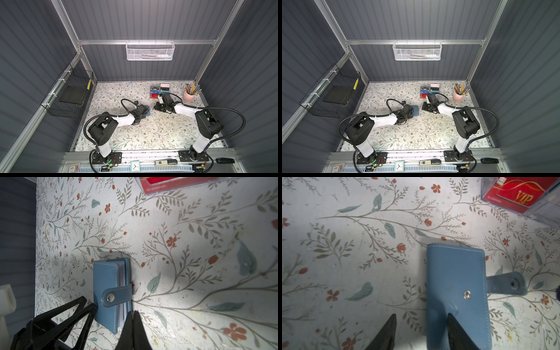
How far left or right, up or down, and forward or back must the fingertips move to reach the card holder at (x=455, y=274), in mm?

Move the gripper 40 millimetres to the right, 28 millimetres up and 32 millimetres forward.

